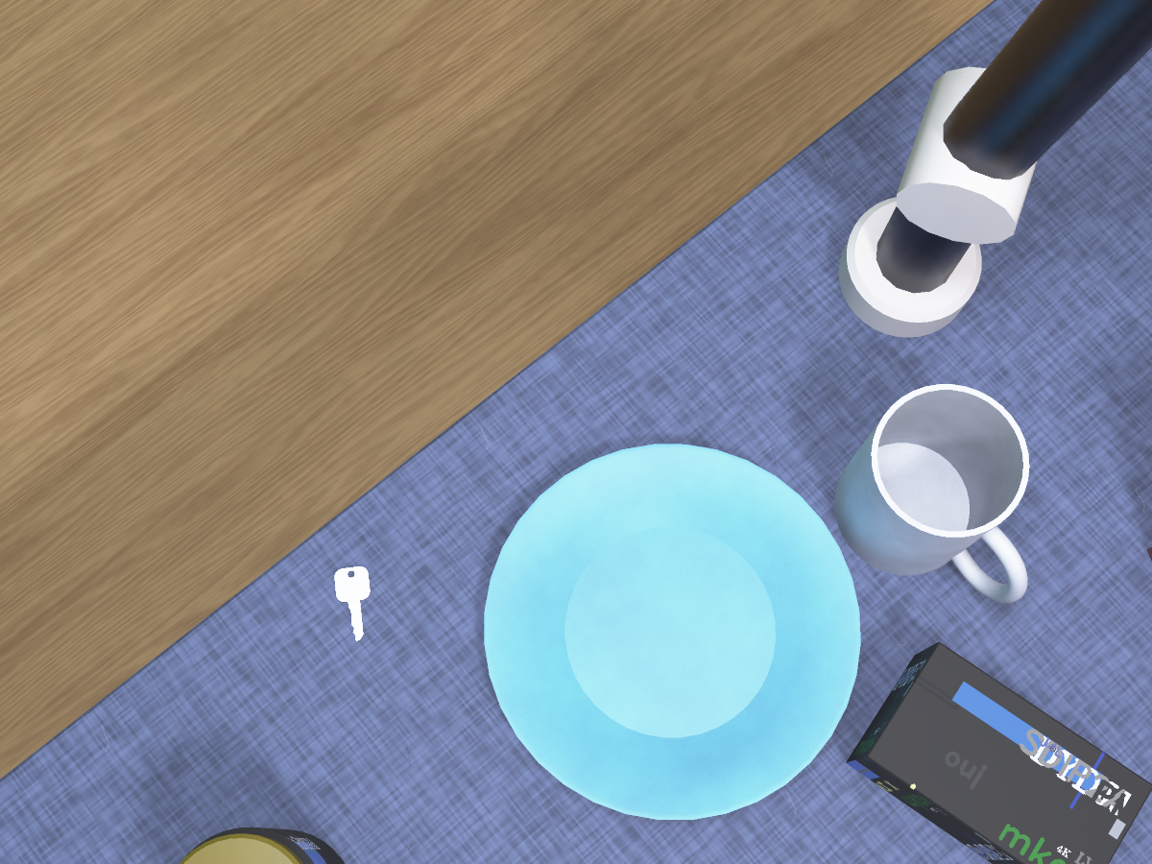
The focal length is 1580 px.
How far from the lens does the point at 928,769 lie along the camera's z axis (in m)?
0.80

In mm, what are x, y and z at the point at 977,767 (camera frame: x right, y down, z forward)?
(202, 169, 795)

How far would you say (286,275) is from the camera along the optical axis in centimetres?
167.3

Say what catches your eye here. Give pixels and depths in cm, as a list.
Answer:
- mug [938, 484]: 89.1 cm
- plate [672, 632]: 86.9 cm

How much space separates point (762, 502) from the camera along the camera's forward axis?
0.88m

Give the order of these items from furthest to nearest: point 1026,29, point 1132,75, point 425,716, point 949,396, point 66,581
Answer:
point 66,581
point 1132,75
point 425,716
point 949,396
point 1026,29

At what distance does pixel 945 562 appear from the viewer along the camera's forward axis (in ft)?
2.82

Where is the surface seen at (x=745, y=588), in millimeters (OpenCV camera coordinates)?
(94, 87, 875)

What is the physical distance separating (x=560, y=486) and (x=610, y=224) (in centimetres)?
85.8

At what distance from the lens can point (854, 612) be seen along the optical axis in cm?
85.5

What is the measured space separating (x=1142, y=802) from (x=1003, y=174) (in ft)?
1.06

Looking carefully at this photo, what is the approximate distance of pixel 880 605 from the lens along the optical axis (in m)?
0.88

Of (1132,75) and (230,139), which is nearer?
(1132,75)

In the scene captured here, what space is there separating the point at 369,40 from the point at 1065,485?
1090 mm

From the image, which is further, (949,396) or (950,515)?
(950,515)

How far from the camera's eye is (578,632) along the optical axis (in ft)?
2.85

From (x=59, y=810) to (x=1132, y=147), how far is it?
724 millimetres

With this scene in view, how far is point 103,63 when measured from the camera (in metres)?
1.74
